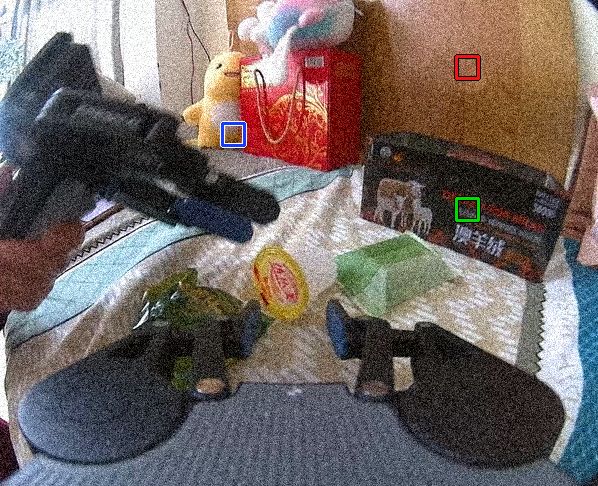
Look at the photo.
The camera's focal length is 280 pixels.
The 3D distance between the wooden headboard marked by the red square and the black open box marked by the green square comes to 235 mm.
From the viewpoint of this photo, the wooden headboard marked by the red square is 259 mm away.
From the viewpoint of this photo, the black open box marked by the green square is 187 mm away.
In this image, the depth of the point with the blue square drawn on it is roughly 491 mm.
